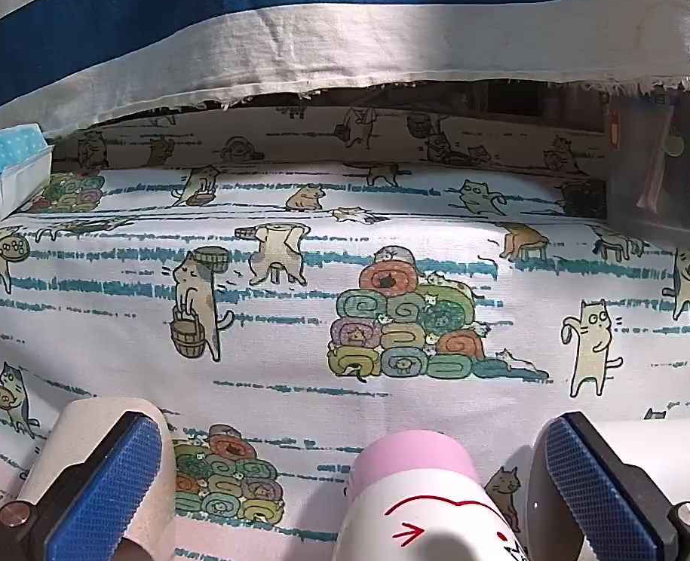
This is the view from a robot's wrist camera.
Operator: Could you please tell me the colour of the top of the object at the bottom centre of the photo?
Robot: The top of that object is pink.
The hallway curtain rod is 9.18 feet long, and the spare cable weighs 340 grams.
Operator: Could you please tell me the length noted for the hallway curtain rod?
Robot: 9.18 feet
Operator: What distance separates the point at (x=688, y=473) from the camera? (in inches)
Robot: 6.0 inches from the camera.
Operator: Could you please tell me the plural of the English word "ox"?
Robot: Oxen
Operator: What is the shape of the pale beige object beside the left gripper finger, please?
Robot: Roughly cylindrical
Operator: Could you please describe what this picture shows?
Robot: Several rounded objects stand between and beside two gripper fingers, in front of a fabric printed with cartoon cats, with another piece of cloth hanging across the top.
